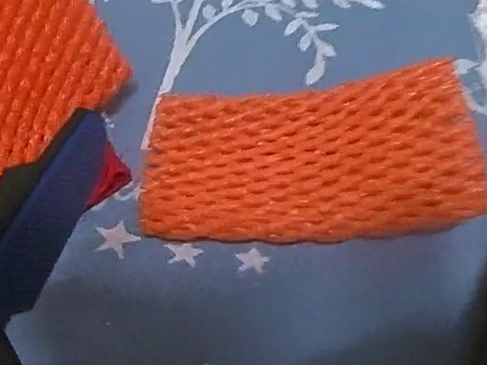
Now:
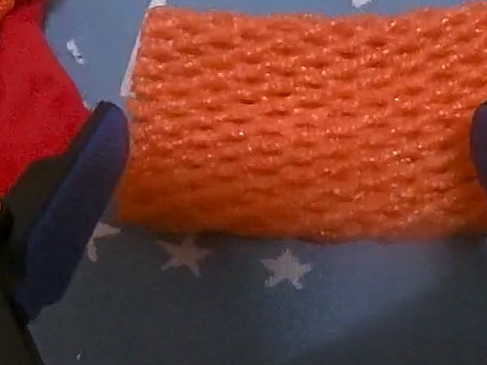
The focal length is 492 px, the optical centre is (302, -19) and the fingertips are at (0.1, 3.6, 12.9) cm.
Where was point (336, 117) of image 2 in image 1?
[283, 160]
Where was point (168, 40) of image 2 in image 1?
[173, 114]
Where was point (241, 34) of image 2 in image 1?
[223, 109]
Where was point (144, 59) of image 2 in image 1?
[157, 127]
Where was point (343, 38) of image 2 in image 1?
[291, 108]
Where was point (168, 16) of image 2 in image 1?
[173, 99]
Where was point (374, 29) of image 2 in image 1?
[313, 99]
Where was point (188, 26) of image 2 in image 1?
[186, 105]
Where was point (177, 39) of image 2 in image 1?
[179, 113]
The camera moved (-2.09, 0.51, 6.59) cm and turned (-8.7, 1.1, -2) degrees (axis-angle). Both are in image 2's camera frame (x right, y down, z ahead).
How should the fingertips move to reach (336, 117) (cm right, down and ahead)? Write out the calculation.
Match in image 1: (283, 160)
Lens distortion: small
Without the rotation = (283, 160) rotated by (8.7, -1.1, 2) degrees = (270, 79)
Shift in x = 270 - 336 = -66 px
Pixels from centre = 270 - 302 = -32 px
Depth = (focal length * move right - pixels from centre * move ahead) / shift = (492 * (-2.09) - (-32) * 6.59) / (-66) = (-1028.28 - (-210.88)) / (-66) = -817.4 / (-66) = 12.4 cm
Right of the camera = (x - centre x) * depth / focal length = (336 - 302) * 12.4 / 492 = 0.9 cm
Down from the camera = (y - centre y) * depth / focal length = (117 - (-19)) * 12.4 / 492 = 3.4 cm
From the fingertips = (right, down, depth) - fingertips = (0.9, 3.4, 12.4) - (0.1, 3.6, 12.9) = (0.8, -0.2, -0.5) cm
Would closing now pinch that exact spot? yes
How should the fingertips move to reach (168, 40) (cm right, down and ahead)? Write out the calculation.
Match in image 1: (173, 114)
Lens distortion: too large to triangulate
Depth by eye ~ 14.1 cm
Right of the camera ~ -4.0 cm
Down from the camera ~ 1.7 cm
From the fingertips = (right, down, depth) - fingertips = (-4.0, 1.7, 14.1) - (0.1, 3.6, 12.9) = (-4.1, -1.9, 1.2) cm
Would closing now pinch that exact spot? no
